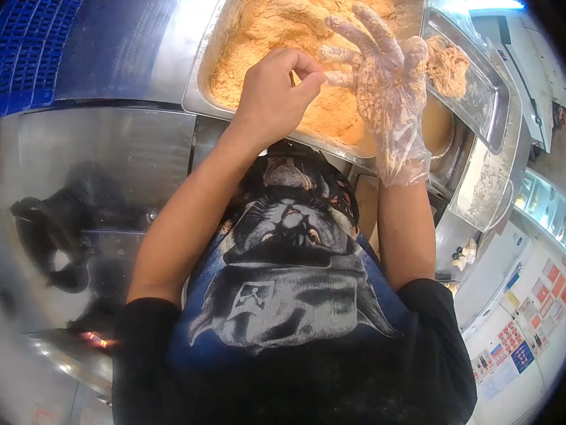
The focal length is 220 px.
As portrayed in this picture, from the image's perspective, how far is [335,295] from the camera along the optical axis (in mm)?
137

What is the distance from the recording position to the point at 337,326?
10.7 cm

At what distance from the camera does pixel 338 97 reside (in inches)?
15.40

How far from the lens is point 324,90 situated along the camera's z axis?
384mm

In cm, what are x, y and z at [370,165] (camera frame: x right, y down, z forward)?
(14.3, -7.7, 32.9)

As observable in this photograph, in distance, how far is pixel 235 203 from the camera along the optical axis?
1.113ft

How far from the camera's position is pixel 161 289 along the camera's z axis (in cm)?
22.6

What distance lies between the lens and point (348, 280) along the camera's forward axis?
0.536ft

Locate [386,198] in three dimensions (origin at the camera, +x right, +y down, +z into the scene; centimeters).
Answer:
(14.3, -1.9, 27.7)

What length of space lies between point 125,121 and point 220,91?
4.301 ft

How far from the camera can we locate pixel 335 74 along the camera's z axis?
0.225 meters

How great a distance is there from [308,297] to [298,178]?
0.762 ft

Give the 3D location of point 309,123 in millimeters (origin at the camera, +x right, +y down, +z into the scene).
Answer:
(54, -171, 393)

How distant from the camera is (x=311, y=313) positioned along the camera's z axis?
119 millimetres
